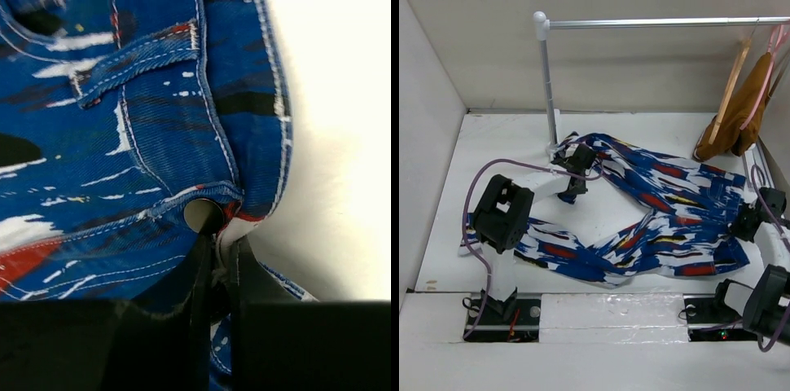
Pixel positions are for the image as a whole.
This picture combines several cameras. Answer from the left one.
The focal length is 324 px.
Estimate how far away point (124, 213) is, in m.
0.158
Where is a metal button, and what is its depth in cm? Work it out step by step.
Location: (196, 213)
Endpoints: (184, 216), (223, 216)
Span in the image = 223 − 184 = 39 px
Physical span ≈ 1.8 cm
Distance = focal length × physical span ÷ span in the image = 324 × 1.8 ÷ 39 = 15.0 cm
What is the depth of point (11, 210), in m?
0.163
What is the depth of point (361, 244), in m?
0.170
